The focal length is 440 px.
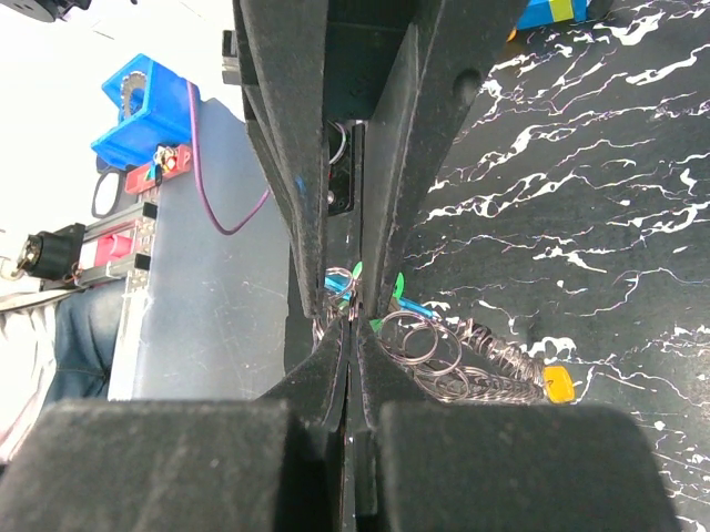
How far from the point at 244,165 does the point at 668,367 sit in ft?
2.10

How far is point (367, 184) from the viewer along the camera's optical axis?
6.49 inches

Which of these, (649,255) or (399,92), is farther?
(649,255)

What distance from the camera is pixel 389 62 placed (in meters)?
0.14

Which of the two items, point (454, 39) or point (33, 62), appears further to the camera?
point (33, 62)

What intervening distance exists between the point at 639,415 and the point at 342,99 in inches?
13.82

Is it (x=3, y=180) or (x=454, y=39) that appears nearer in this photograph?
(x=454, y=39)

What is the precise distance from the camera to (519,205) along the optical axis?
0.44 meters

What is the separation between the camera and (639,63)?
0.41 m

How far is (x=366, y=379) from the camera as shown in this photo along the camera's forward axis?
9.0cm

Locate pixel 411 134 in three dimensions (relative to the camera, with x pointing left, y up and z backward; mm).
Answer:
(-15, 37, -117)

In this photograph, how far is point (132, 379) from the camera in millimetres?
798

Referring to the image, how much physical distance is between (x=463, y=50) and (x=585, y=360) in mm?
351

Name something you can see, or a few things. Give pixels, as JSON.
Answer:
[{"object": "yellow key", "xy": [559, 385]}]

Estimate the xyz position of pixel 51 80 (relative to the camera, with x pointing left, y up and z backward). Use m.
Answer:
(1.445, 0.904, -2.043)

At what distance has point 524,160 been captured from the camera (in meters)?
0.45

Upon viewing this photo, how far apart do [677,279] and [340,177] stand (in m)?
0.40

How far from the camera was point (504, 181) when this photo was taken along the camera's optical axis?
1.504 ft
